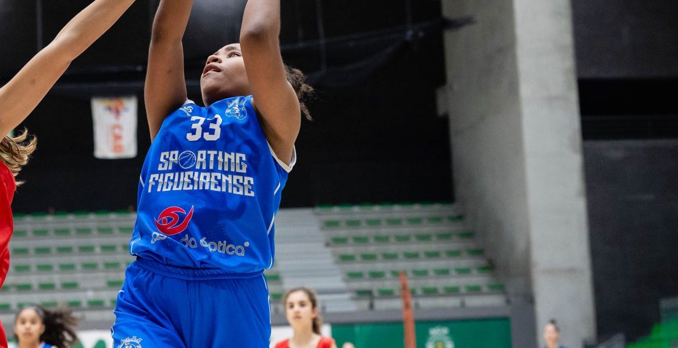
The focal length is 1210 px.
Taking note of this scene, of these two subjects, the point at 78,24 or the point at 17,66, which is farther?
the point at 17,66

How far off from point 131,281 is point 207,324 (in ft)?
0.87

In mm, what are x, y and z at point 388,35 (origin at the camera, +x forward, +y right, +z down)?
(19924, 812, -2277)

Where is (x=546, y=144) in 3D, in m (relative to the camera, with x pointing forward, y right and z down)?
(20.50, 3.47, -0.50)

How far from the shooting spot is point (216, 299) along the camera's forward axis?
351 cm

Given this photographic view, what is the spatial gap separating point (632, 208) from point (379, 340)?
562 centimetres

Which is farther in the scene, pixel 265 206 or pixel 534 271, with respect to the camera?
pixel 534 271

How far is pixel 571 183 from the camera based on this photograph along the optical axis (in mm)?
20566

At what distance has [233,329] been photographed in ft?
11.5

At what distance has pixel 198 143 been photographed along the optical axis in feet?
12.0

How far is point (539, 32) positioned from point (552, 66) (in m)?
0.61

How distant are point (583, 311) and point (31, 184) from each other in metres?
11.0

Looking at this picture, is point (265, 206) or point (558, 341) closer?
point (265, 206)

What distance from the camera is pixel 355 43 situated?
782 inches

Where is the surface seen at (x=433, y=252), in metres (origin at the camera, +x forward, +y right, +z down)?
(22.64, 1.76, 1.45)

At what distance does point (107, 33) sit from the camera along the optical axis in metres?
23.6

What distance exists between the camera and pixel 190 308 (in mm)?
3479

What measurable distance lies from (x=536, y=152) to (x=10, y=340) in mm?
9071

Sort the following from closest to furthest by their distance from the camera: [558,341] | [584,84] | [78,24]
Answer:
[78,24] < [558,341] < [584,84]

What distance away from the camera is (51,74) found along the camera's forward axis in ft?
10.7

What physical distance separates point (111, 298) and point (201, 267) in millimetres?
17243

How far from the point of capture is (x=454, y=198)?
2493cm

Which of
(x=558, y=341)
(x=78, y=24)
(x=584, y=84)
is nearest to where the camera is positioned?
(x=78, y=24)
